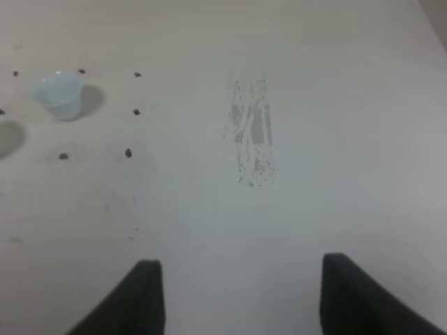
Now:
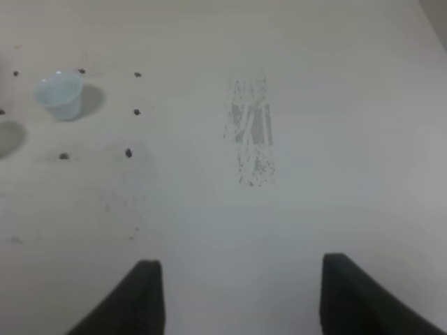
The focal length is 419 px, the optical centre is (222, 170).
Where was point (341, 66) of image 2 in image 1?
[341, 66]
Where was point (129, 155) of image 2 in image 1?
[129, 156]
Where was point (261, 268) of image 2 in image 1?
[261, 268]
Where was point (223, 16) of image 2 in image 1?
[223, 16]
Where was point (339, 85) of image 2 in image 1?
[339, 85]
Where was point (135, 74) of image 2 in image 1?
[135, 74]
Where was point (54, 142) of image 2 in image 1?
[54, 142]
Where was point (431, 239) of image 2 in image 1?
[431, 239]
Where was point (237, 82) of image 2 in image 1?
[237, 81]
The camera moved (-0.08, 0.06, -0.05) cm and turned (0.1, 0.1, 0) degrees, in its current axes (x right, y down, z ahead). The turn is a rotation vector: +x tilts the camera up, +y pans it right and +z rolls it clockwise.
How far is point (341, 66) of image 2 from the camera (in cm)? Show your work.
Match in image 1: (341, 66)
Lens distortion: small
Without the rotation = (341, 66) rotated by (-0.1, -0.1, 0) degrees = (340, 67)
Parallax in x = 340 - 341 = -1 px, too small to triangulate
Depth by eye ≈ 55.4 cm
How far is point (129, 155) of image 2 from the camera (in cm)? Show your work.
Match in image 1: (129, 156)
Lens distortion: small
Without the rotation = (129, 156) rotated by (-0.1, -0.1, 0) degrees = (128, 157)
Parallax in y = 157 - 155 = 2 px, too small to triangulate
Depth by eye ≈ 46.9 cm
